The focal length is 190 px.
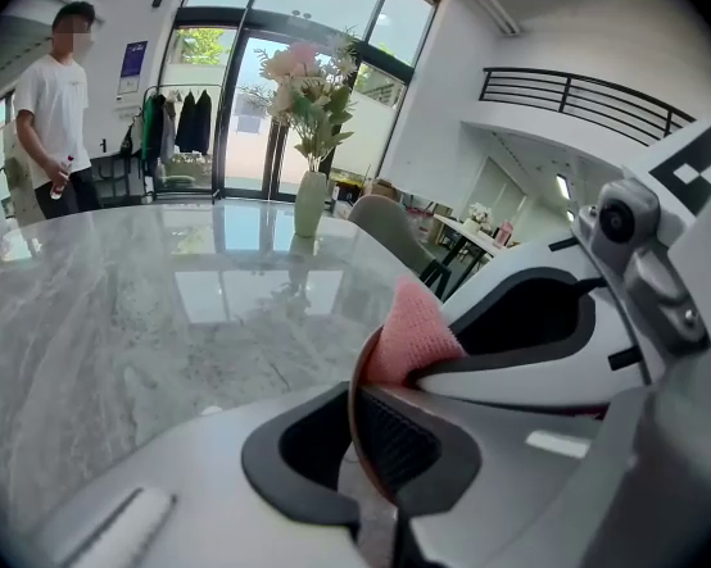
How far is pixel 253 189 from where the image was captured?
2.605 metres

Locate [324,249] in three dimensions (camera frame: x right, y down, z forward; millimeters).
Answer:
(-60, -66, 362)

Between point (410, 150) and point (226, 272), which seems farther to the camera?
point (410, 150)

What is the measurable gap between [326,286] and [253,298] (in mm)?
98

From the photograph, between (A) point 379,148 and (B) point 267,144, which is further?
(A) point 379,148

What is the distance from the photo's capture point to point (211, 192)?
7.585 feet

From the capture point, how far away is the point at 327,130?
0.819 feet

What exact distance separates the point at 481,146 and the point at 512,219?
3271mm

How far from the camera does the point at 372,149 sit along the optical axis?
291.3 centimetres

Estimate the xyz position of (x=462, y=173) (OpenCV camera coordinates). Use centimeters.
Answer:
(231.6, -239.7, 358.6)

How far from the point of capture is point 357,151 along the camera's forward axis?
9.364 ft

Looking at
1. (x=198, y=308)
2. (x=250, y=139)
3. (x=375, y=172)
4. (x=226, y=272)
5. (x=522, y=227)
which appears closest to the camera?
(x=198, y=308)

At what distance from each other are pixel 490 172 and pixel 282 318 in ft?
18.596

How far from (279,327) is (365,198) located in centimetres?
71.8

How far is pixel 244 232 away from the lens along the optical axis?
333 mm

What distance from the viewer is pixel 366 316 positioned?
242mm

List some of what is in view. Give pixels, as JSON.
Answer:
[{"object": "bowl", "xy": [354, 405]}]

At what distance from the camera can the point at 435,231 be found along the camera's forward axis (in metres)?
3.417
